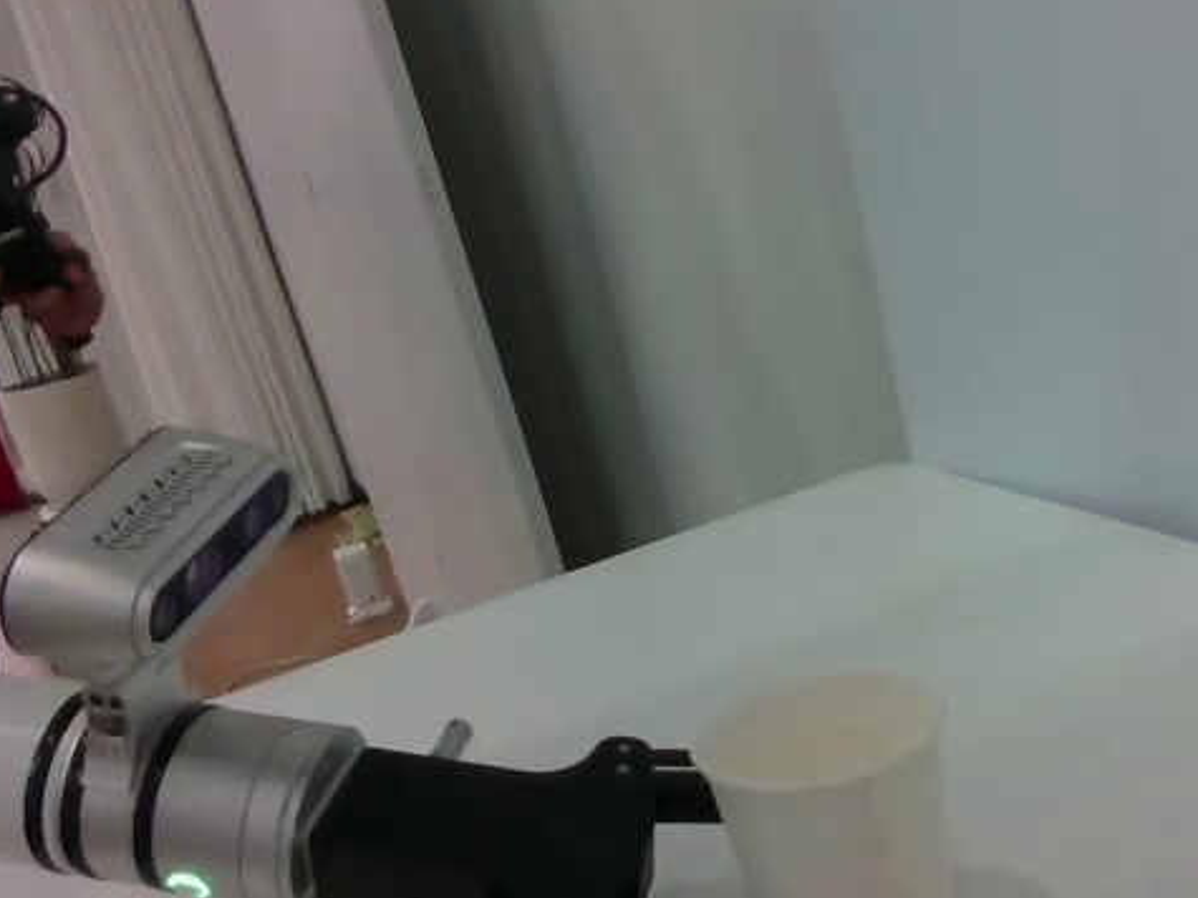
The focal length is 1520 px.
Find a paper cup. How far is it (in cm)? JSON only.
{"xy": [836, 861], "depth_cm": 40.7}
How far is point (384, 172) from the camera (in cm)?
180.1
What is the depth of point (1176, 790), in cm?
50.9
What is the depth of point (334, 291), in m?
2.18
